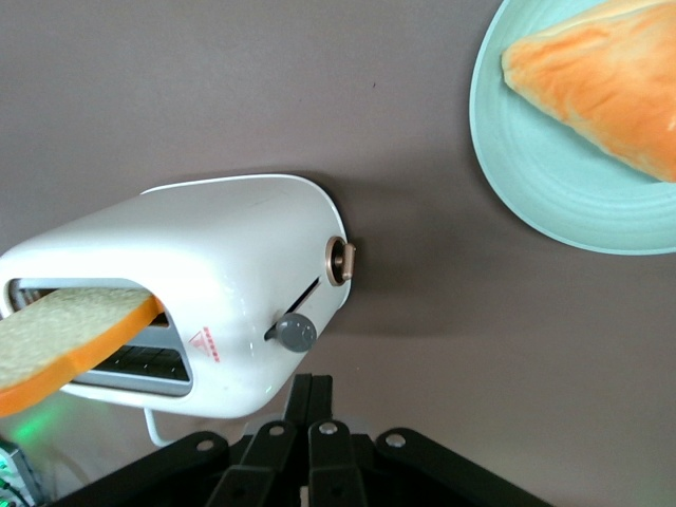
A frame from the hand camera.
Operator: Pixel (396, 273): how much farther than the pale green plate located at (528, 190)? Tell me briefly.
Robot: Looks like 7.3 cm.
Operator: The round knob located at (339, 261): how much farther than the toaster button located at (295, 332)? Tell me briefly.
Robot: Looks like 9.1 cm.
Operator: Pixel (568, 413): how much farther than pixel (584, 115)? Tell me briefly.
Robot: Looks like 12.6 cm.
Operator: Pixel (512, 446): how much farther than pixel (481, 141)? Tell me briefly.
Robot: Looks like 11.9 cm.
